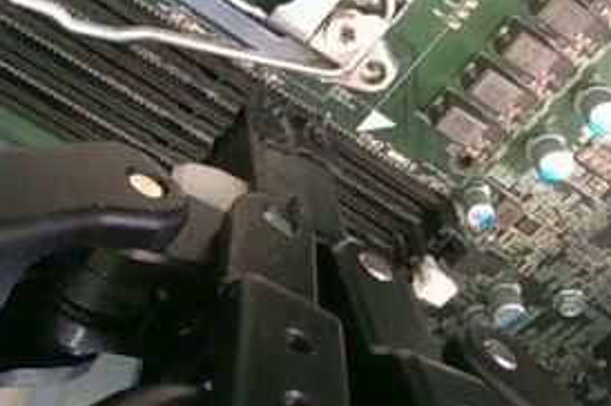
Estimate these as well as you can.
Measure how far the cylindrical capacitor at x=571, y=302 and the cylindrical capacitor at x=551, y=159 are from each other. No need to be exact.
0.05 m
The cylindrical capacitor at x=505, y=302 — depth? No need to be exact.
0.22 m
